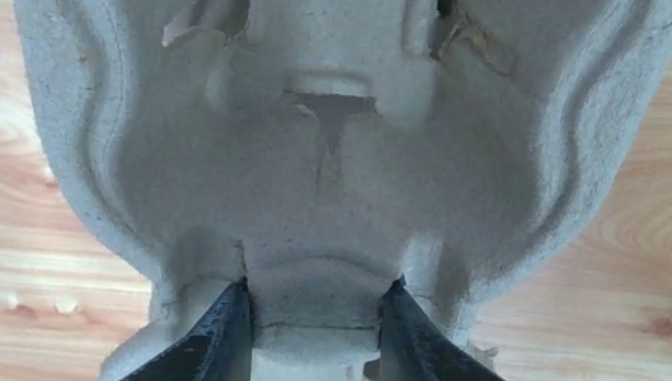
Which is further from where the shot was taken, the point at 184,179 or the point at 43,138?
the point at 184,179

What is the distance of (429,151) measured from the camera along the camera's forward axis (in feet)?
0.481

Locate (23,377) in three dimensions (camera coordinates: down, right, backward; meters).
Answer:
(0.098, -0.164, -0.333)

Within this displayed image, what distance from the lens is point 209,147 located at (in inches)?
5.48

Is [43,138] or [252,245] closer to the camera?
[43,138]

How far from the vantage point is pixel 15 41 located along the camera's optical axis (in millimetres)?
246

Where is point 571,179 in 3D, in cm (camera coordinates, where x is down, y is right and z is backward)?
(-0.2, 4.3, -12.0)

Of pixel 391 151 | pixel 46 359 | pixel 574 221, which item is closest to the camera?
pixel 574 221

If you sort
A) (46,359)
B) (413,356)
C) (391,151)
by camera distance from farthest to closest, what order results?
(46,359) → (391,151) → (413,356)

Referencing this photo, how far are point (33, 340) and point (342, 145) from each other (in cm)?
24.7

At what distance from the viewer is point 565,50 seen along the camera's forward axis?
0.111m

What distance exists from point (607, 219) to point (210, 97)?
0.201 m

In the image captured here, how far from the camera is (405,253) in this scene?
138 mm

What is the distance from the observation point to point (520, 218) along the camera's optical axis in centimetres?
12.7

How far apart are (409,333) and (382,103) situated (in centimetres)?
6.2

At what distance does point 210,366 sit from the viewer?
3.62 inches

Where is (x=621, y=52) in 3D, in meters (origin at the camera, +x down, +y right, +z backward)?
(-0.022, 0.046, -0.107)

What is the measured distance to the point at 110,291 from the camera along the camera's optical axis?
11.97 inches

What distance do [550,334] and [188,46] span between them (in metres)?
0.246

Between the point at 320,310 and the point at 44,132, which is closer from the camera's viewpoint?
the point at 44,132

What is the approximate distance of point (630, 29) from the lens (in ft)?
0.344

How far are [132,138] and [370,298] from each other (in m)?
0.058

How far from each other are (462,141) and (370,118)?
0.88 inches
